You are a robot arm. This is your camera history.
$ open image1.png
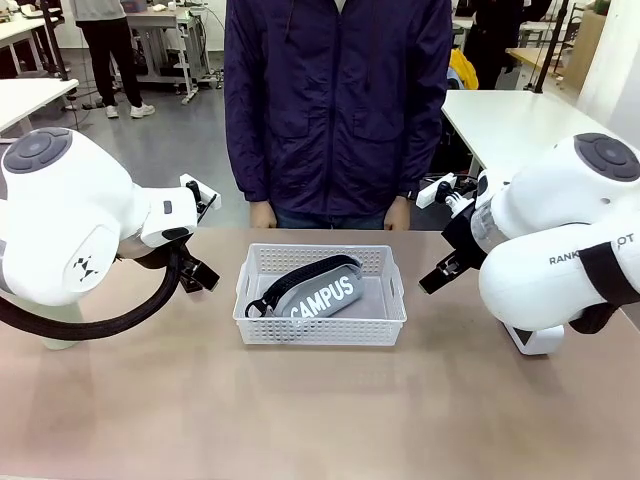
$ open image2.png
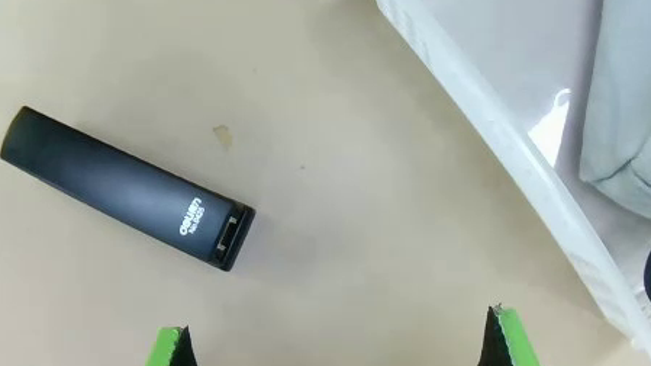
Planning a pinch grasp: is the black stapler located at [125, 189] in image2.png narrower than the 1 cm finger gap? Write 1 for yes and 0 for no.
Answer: 0
